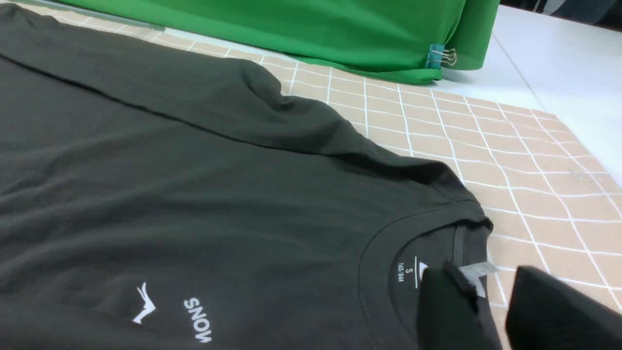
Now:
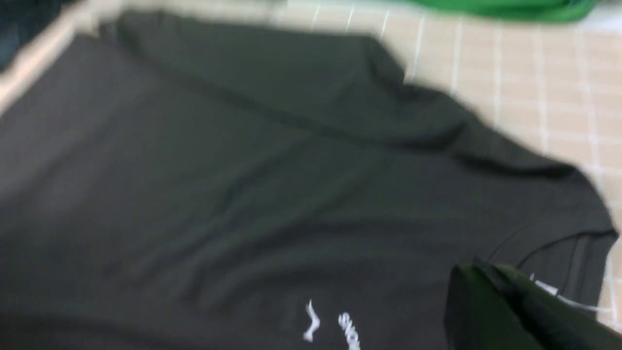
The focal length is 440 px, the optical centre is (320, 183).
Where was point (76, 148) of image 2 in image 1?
out of view
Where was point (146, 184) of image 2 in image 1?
out of view
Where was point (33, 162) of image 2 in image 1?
out of view
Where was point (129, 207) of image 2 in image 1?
out of view
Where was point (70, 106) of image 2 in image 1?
out of view
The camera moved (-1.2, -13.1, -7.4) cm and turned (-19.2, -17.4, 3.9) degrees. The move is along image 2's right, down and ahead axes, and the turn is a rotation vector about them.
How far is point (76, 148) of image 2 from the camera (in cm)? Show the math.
In image 1: out of view, so can't triangulate
Depth ≈ 44.0 cm
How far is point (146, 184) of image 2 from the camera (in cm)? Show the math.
In image 1: out of view, so can't triangulate
Depth ≈ 41.5 cm
